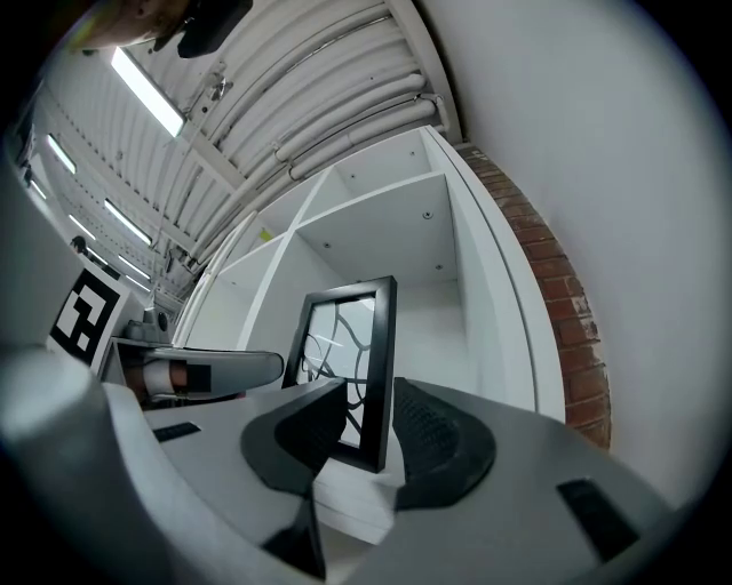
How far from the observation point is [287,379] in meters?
0.153

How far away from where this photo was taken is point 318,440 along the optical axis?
0.223ft

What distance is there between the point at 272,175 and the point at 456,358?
5.206 feet

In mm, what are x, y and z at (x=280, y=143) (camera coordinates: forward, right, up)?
(904, -590, 1024)

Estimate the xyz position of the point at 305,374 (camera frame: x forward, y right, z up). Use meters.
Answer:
(0.151, -0.058, -0.079)

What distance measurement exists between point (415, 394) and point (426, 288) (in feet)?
1.071

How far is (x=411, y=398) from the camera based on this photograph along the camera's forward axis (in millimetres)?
80

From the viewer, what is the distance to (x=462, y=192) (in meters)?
0.149

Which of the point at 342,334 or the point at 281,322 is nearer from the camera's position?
the point at 342,334

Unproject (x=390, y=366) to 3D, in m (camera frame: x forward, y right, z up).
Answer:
(0.120, 0.018, -0.055)

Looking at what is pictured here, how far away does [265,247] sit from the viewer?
1.113 feet

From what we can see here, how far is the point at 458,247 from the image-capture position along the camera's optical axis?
0.780 ft

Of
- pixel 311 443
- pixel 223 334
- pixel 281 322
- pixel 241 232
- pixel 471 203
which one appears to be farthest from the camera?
pixel 241 232

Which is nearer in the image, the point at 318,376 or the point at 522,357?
the point at 522,357

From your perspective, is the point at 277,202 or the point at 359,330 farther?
the point at 277,202

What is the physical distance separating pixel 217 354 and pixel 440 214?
29.5cm

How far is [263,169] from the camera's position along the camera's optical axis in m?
0.970

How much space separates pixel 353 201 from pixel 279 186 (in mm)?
1237

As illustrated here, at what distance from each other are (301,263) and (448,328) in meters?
0.304

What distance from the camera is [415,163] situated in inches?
15.86

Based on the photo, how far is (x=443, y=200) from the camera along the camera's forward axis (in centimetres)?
20.9

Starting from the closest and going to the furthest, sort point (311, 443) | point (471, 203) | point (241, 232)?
1. point (311, 443)
2. point (471, 203)
3. point (241, 232)

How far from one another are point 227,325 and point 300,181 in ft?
3.493
